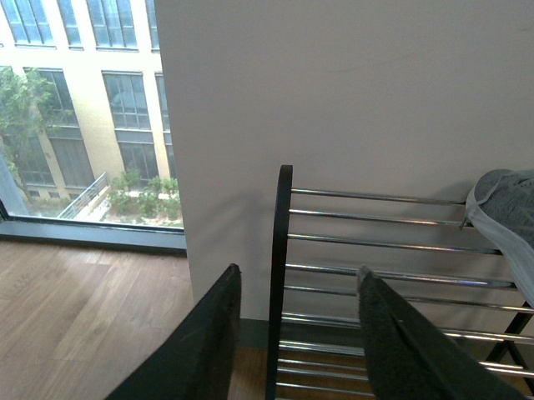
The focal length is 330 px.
Q1. left or right of the jaws: the grey sneaker
Use a full sentence.
A1. To center on the grey sneaker, the arm must translate right.

Q2. Along the gripper's axis, how far is the grey sneaker ahead of the jaws? Use a full sentence.
A2. The forward distance from the fingertips along the gripper's pointing direction to the grey sneaker is 11 inches.

